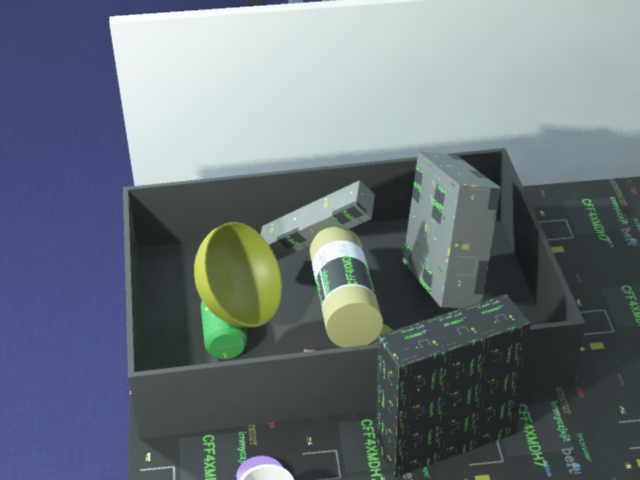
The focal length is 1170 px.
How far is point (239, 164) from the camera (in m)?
2.162
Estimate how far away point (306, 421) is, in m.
1.588
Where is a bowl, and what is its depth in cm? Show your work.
Position in the image: (238, 276)
Opposite edges: (214, 229), (261, 324)
Apparent size = √((261 − 214)² + (324 − 229)²) = 106 px
True size ≈ 15.2 cm
Depth = focal length × true size / apparent size = 1170 × 15.2 / 106 = 167.8 cm
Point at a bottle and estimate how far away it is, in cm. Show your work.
Position in the image: (345, 288)
Opposite edges: (318, 292), (371, 280)
Apparent size = √((371 − 318)² + (292 − 280)²) = 54 px
True size ≈ 7.5 cm
Depth = focal length × true size / apparent size = 1170 × 7.5 / 54 = 162.5 cm
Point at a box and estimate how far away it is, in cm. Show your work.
Position in the image: (450, 383)
Opposite edges: (377, 409), (525, 361)
Apparent size = √((525 − 377)² + (409 − 361)²) = 156 px
True size ≈ 19.6 cm
Depth = focal length × true size / apparent size = 1170 × 19.6 / 156 = 147.0 cm
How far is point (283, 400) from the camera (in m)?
1.562
